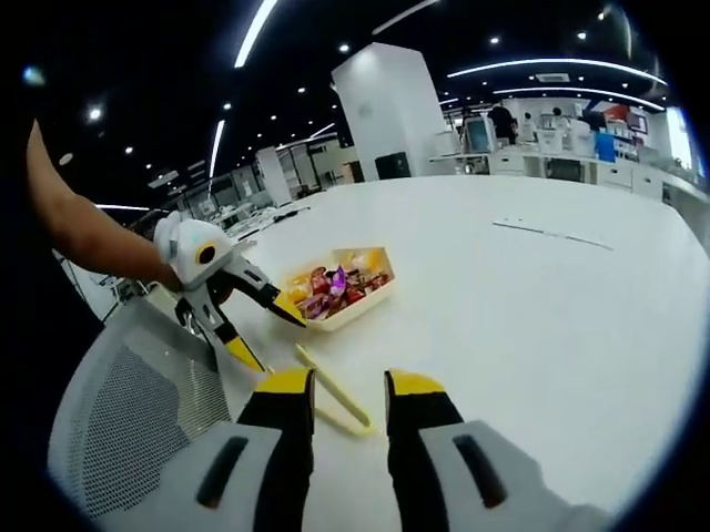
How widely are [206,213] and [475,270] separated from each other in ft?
21.723

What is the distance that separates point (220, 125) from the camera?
3416 mm

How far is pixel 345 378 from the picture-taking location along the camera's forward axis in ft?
0.739

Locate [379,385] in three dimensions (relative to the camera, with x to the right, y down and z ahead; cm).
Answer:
(2.8, 11.3, 20.7)

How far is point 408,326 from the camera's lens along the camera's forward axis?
0.879ft

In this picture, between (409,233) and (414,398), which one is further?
(409,233)

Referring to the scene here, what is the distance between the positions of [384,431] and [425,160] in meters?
3.175

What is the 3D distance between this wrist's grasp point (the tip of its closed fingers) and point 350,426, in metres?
0.096

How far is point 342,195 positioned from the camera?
1362 millimetres

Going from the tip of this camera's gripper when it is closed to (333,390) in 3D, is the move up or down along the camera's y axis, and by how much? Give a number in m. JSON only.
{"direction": "down", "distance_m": 0.068}

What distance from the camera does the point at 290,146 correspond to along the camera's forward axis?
17.747 ft

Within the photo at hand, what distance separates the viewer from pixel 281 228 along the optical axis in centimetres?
100.0

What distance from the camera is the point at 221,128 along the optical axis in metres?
3.520

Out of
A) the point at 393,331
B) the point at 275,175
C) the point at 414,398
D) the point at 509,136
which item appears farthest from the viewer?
the point at 275,175

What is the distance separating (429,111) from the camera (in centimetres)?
267.5

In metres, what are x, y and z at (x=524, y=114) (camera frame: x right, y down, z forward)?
(4.545, -4.057, 3.834)

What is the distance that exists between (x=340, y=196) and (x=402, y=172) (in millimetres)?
1749

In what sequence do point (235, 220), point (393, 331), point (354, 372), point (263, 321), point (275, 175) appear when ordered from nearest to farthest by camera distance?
point (354, 372) < point (393, 331) < point (263, 321) < point (235, 220) < point (275, 175)

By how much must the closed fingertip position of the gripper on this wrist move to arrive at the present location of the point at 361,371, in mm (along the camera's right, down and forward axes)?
(-1, 53, 100)

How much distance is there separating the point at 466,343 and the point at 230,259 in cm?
29.3

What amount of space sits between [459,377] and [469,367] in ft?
0.049

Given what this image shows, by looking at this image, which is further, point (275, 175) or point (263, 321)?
point (275, 175)

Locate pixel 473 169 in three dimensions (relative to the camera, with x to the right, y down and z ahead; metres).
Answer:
(1.899, -1.557, 3.052)

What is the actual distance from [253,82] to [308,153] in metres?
3.033

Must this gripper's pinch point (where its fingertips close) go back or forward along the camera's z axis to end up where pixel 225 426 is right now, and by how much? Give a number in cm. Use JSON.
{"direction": "back", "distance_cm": 7.5}

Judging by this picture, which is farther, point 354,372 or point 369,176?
point 369,176

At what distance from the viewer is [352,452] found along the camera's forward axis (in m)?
0.148
